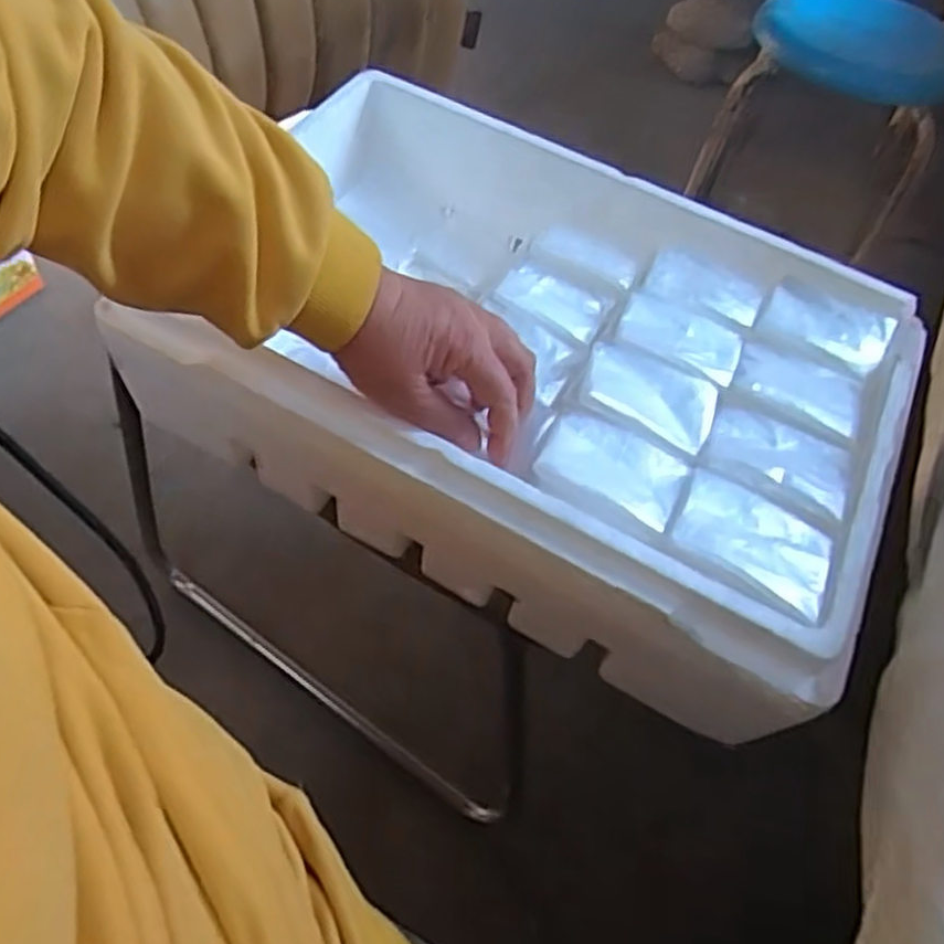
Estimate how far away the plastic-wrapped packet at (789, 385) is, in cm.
54.4
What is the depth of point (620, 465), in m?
0.471
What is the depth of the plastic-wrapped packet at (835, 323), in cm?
57.6
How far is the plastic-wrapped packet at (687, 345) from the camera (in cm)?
56.7
